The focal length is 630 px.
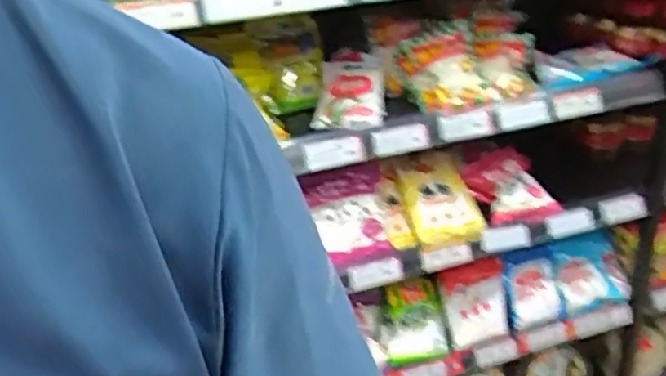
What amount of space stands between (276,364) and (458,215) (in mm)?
935

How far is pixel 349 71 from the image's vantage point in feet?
3.543

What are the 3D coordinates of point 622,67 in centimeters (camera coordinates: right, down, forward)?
(53.6, -22.3, 116.0)

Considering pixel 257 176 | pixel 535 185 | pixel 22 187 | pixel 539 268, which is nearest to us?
pixel 22 187

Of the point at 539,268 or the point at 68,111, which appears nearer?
the point at 68,111

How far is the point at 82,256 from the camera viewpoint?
7.04 inches

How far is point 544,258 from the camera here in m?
1.273

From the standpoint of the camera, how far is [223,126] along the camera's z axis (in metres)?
0.212

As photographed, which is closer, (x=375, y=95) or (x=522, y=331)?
(x=375, y=95)

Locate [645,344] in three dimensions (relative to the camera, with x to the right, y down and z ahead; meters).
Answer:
(0.713, 0.357, 1.430)

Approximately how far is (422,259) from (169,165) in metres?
0.946

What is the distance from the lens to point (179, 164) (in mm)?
196

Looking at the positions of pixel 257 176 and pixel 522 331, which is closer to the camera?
pixel 257 176

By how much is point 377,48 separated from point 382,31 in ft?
0.100

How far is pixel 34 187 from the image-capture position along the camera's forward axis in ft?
0.567

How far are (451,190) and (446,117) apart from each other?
0.186m

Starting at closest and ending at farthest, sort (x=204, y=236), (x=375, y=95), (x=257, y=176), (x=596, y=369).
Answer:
(x=204, y=236)
(x=257, y=176)
(x=375, y=95)
(x=596, y=369)

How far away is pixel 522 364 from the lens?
1.300m

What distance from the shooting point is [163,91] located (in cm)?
20.5

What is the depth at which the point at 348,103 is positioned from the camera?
1.014 m

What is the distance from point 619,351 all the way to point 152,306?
1.454 metres

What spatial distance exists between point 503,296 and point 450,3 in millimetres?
577

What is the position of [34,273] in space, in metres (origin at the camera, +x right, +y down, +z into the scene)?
(-0.082, 0.023, 0.171)
